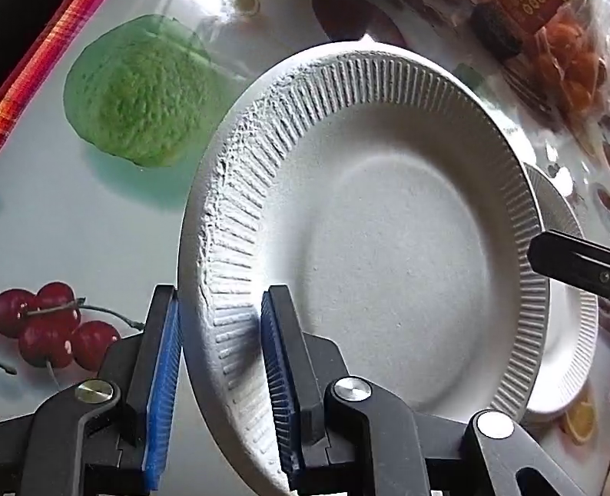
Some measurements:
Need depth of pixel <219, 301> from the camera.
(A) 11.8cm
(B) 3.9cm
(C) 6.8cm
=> A
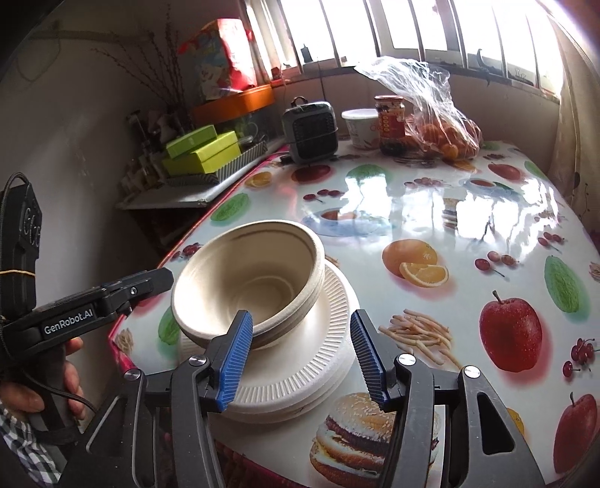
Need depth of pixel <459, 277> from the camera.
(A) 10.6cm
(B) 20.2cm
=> B
